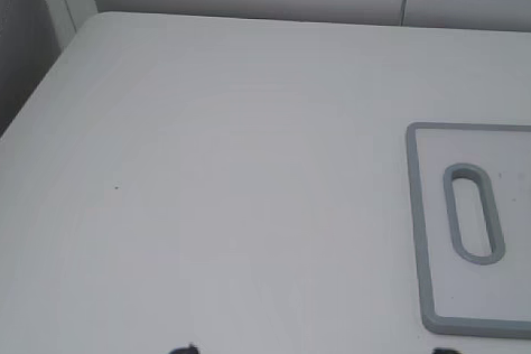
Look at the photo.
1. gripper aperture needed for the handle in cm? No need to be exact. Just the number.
4
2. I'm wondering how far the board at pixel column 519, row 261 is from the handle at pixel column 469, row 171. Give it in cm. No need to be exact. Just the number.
10
